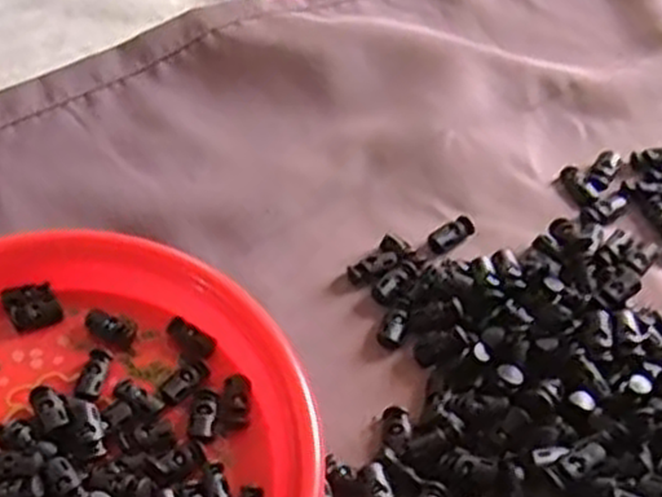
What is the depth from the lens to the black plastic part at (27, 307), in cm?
46.8
